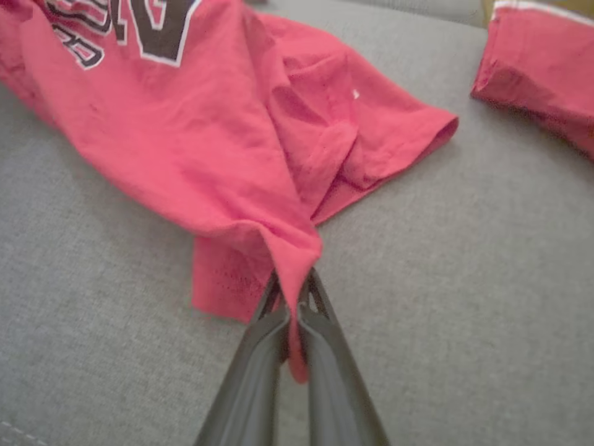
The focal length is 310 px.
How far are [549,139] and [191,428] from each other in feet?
0.848

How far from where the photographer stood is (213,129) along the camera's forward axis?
154 millimetres

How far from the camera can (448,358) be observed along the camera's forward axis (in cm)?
12.5

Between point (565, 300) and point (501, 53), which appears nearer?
point (565, 300)

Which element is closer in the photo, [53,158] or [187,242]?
[187,242]

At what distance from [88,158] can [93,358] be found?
92 mm

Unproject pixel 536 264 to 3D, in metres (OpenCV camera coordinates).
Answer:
(0.116, 0.020, 0.147)

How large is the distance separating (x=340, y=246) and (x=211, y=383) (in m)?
0.083

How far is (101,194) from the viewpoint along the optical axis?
159 mm

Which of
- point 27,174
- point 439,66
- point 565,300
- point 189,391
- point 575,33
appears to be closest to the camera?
point 189,391

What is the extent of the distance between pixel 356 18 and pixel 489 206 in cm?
23.1

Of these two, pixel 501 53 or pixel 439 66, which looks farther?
pixel 439 66

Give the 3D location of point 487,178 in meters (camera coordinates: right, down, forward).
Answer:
(0.107, -0.025, 0.175)

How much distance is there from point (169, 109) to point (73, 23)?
11.2 centimetres

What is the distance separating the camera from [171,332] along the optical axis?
12.7 centimetres

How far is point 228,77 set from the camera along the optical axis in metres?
0.157

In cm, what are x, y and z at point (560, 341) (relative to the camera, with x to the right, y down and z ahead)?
(11.7, 5.2, 13.0)

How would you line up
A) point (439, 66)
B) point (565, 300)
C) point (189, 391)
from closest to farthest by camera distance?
point (189, 391) → point (565, 300) → point (439, 66)

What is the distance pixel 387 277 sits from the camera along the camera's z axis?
14.1 cm

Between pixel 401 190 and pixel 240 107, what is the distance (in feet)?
0.303

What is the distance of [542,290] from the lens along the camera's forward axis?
14.1 centimetres

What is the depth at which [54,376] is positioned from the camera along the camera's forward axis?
0.121 metres

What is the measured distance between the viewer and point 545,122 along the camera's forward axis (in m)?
0.196
